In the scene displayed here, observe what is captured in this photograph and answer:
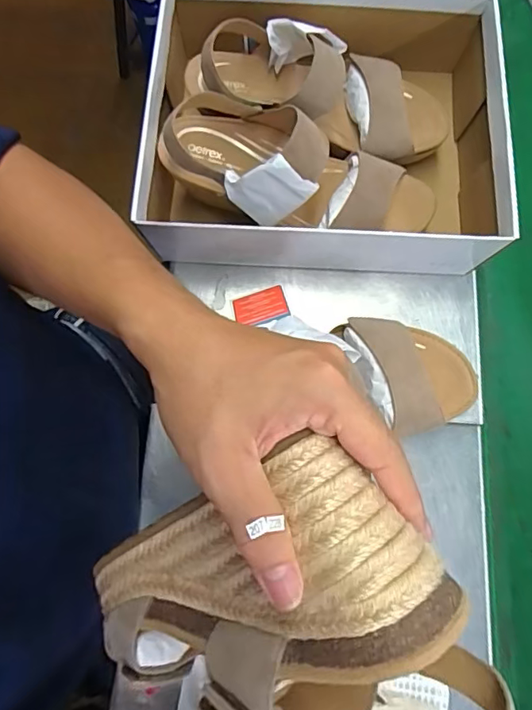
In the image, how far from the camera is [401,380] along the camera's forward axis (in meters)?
0.402

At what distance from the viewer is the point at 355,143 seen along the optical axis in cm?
46.5

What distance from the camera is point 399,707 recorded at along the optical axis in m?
0.443

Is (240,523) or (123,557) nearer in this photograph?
(240,523)

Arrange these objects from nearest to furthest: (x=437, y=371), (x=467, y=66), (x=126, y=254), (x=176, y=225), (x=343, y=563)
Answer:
(x=343, y=563) → (x=126, y=254) → (x=176, y=225) → (x=437, y=371) → (x=467, y=66)

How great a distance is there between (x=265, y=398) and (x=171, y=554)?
104mm

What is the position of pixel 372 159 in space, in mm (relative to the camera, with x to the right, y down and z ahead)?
(96, -177, 432)

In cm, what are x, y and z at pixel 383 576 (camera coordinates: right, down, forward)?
(4.2, 7.5, 19.7)

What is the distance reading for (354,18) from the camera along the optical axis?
1.415 ft

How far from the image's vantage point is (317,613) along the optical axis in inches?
8.12

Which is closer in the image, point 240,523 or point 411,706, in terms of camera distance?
point 240,523

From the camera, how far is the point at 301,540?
0.689ft

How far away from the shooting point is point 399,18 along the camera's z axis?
0.428 metres

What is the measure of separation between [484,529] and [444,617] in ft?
0.968

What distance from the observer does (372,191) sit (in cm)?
42.4

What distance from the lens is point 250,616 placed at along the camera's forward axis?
23.6 cm

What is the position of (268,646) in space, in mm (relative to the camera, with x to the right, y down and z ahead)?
(2, 108, 222)

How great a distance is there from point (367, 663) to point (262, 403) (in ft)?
0.302

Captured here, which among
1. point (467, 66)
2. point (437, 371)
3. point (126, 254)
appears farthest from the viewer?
point (467, 66)

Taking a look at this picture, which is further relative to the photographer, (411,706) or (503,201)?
(411,706)

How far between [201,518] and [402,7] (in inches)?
17.65

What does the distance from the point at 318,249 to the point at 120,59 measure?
4.193 ft

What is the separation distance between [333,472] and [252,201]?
250 mm
